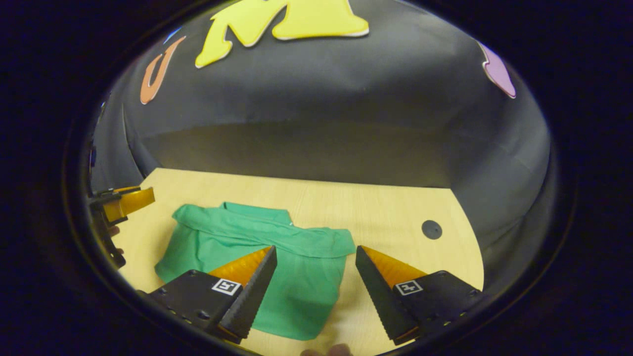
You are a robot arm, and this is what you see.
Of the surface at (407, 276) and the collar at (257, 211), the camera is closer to the surface at (407, 276).
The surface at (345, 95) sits 20 centimeters from the camera.
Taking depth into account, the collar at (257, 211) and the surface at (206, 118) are 25 centimeters apart.
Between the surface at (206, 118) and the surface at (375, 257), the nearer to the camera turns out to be the surface at (375, 257).
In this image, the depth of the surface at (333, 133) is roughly 26 centimeters.
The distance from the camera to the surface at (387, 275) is 8 centimeters.
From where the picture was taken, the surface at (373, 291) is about 8 centimeters away.
